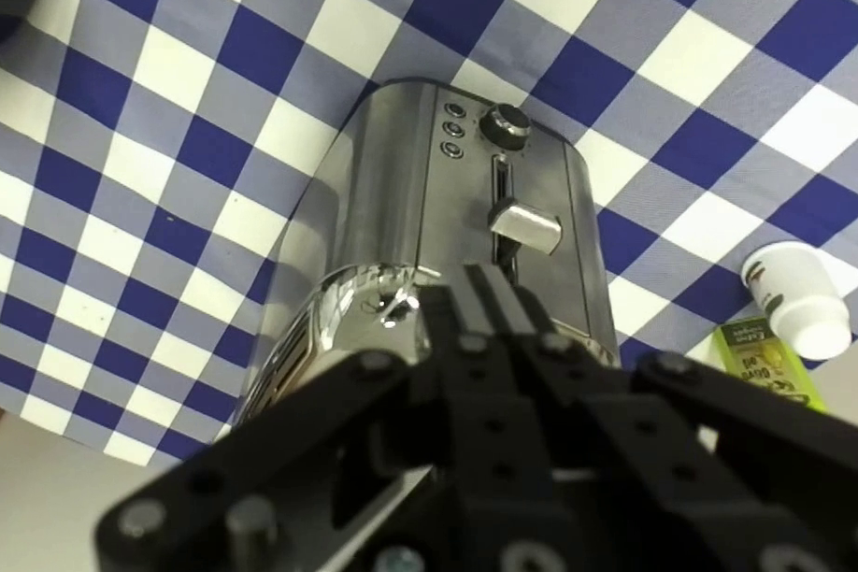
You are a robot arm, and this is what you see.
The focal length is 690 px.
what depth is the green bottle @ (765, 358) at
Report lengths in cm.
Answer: 45.2 cm.
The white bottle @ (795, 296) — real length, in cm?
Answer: 7.7 cm.
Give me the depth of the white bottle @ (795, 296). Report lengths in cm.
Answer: 41.1 cm.
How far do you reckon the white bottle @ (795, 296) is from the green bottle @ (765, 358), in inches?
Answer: 2.4 in.
